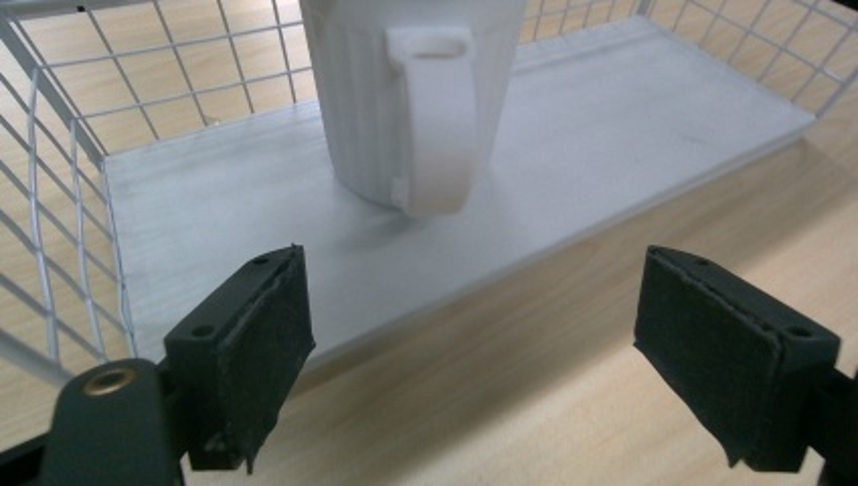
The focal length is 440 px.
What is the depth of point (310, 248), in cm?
19.2
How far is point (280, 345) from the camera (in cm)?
8.4
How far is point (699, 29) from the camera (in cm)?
37.0
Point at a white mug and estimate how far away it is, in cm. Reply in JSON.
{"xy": [411, 55], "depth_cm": 13.3}
